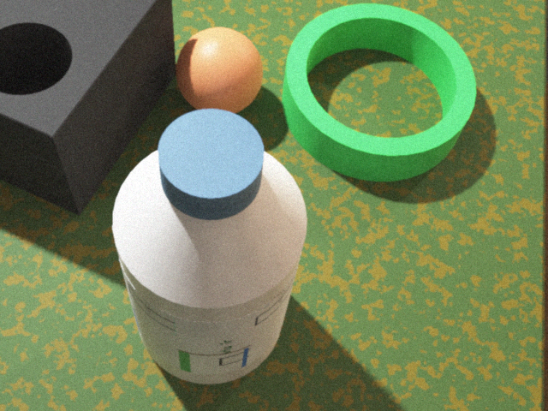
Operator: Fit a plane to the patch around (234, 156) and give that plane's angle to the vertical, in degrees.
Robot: 90
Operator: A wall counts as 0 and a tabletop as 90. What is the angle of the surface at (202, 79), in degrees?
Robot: 38
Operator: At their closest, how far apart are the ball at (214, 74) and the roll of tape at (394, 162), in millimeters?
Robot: 12
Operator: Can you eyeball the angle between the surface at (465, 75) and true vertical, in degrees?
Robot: 90
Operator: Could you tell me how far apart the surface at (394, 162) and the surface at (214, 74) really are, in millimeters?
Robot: 94
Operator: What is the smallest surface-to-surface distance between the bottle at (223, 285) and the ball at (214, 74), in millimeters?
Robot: 63
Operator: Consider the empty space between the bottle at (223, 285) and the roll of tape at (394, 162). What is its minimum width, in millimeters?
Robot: 63
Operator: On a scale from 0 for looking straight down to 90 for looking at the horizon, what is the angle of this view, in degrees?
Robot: 29
